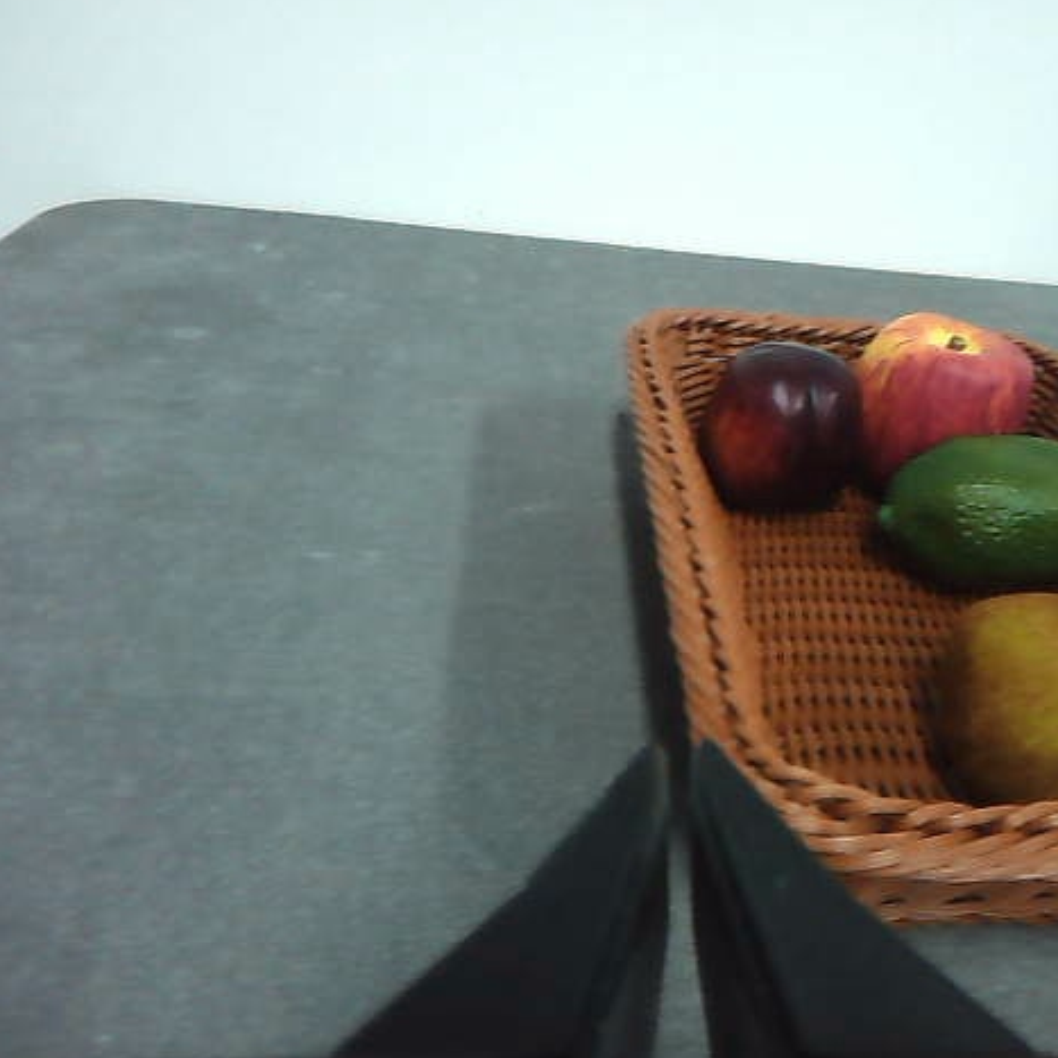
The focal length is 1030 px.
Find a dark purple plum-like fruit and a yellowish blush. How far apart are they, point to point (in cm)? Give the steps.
Dark purple plum-like fruit: at (778, 427), depth ≈ 37.4 cm
Yellowish blush: at (907, 338), depth ≈ 39.9 cm
Offset in the image plane ≈ 6.4 cm
Depth offset = 39.9 - 37.4 = 2.5 cm
Total distance = √(offset in the image plane² + depth offset²) = √(6.4² + 2.5²) = 6.9 cm
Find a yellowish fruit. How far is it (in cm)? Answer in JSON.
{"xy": [1054, 698], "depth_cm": 26.2}
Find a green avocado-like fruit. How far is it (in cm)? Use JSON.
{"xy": [997, 508], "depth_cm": 34.6}
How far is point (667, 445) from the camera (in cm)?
33.7
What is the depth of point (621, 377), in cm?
51.9
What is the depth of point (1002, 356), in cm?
39.3
